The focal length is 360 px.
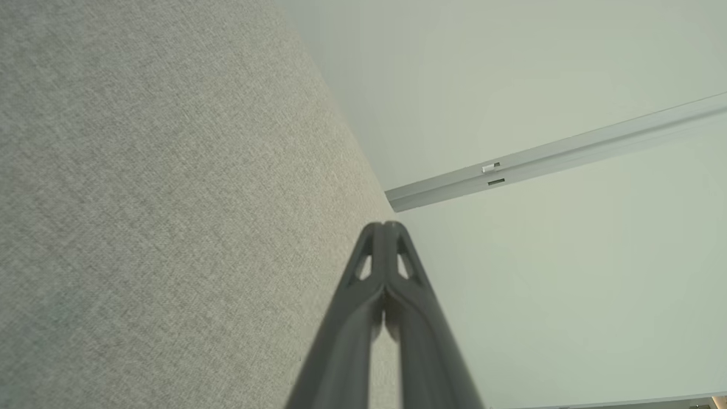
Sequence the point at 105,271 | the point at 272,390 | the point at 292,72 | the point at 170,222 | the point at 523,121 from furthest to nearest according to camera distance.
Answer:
1. the point at 523,121
2. the point at 292,72
3. the point at 272,390
4. the point at 170,222
5. the point at 105,271

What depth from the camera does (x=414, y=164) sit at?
0.760 meters

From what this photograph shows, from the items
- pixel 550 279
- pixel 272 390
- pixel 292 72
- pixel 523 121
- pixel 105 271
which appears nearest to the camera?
pixel 105 271

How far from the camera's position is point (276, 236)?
23.4 cm

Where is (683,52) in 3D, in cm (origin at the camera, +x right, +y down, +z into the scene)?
(51.4, -24.5, 55.0)

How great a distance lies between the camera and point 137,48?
181mm

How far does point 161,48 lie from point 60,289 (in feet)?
0.434

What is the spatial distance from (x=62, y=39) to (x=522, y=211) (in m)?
0.795

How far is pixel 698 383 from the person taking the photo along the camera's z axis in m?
0.969

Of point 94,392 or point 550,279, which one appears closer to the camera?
point 94,392

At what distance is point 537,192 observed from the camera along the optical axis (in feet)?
2.456

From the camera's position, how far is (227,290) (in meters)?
0.190

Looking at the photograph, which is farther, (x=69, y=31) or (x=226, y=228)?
(x=226, y=228)

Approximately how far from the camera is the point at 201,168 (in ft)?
0.642

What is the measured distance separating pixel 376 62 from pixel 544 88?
301 millimetres

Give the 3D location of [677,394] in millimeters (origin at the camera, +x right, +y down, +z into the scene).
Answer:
(946, 572, 1001)

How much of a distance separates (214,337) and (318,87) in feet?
0.850

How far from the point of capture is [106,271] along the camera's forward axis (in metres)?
0.143

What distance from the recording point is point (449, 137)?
711mm

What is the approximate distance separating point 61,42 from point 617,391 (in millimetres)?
1449

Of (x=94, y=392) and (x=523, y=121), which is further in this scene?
(x=523, y=121)

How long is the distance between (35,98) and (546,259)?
921mm

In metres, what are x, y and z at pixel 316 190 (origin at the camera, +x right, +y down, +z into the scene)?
(-0.038, -0.012, 0.295)
